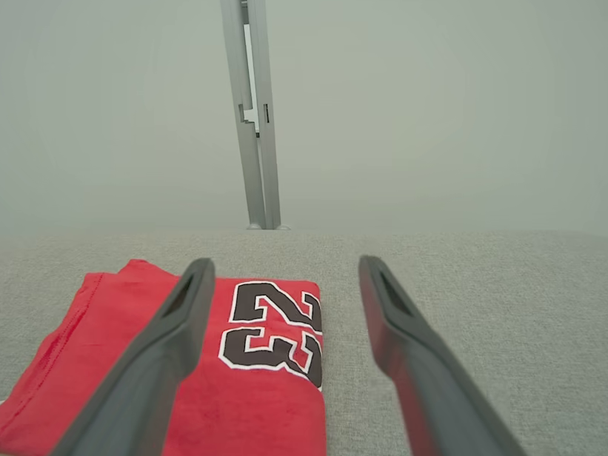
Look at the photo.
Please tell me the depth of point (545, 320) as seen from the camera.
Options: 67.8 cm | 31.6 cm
31.6 cm
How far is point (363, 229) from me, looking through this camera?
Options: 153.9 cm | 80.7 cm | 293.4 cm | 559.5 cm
80.7 cm
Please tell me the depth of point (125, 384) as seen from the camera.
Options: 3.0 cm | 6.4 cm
6.4 cm
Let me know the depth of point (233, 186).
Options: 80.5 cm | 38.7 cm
80.5 cm
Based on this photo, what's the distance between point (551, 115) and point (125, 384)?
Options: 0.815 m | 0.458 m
0.815 m
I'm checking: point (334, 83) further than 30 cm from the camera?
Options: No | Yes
Yes
